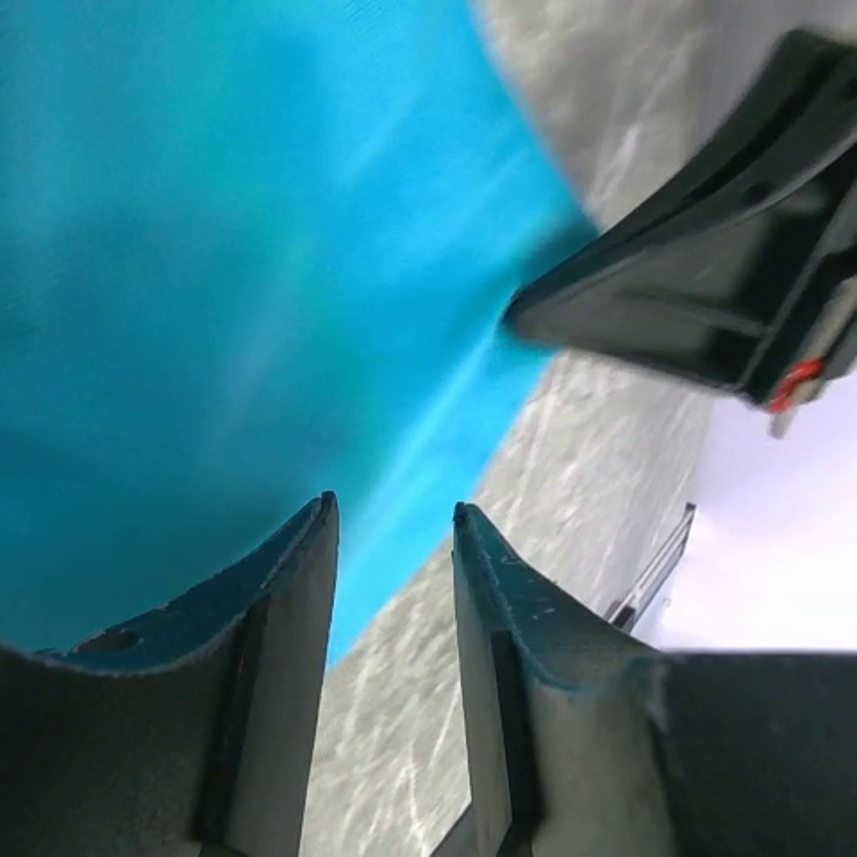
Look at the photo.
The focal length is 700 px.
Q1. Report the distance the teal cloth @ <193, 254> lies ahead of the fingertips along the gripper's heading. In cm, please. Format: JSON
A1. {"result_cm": 3.8}

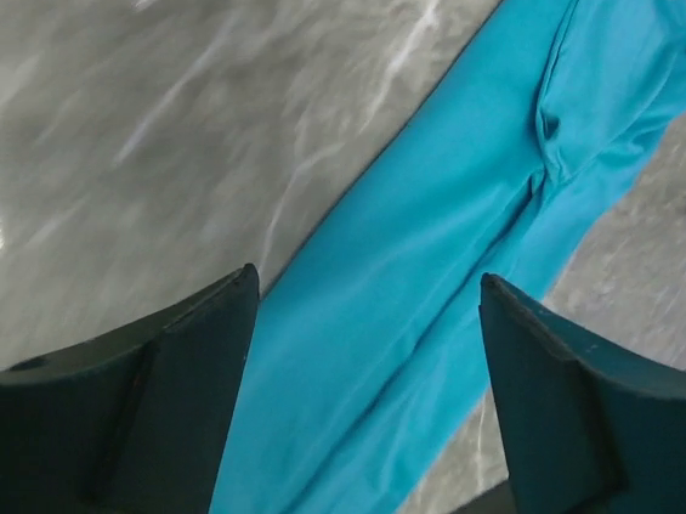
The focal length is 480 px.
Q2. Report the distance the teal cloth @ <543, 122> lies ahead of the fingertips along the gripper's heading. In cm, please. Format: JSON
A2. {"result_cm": 17.8}

